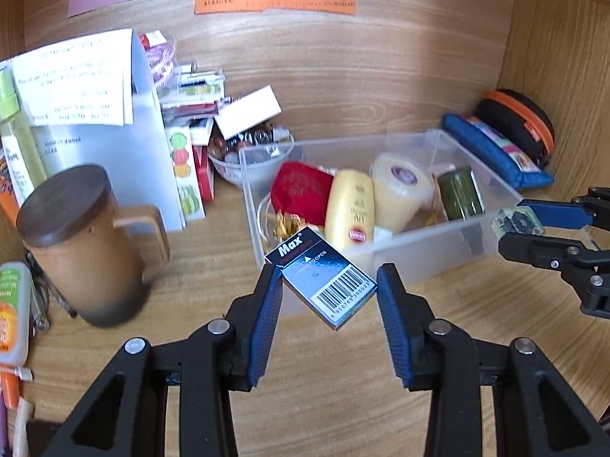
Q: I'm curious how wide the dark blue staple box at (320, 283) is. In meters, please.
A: Side to side, the width of the dark blue staple box at (320, 283) is about 0.027 meters.
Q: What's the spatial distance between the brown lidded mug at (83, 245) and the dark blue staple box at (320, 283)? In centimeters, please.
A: The direct distance between the brown lidded mug at (83, 245) and the dark blue staple box at (320, 283) works out to 15.8 centimeters.
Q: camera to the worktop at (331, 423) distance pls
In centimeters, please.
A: The depth of the worktop at (331, 423) is 15.3 centimeters.
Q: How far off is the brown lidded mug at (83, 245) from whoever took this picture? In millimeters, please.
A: Relative to the camera, the brown lidded mug at (83, 245) sits at a depth of 137 millimeters.
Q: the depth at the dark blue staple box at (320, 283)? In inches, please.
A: From where the picture was taken, the dark blue staple box at (320, 283) is about 4.7 inches away.
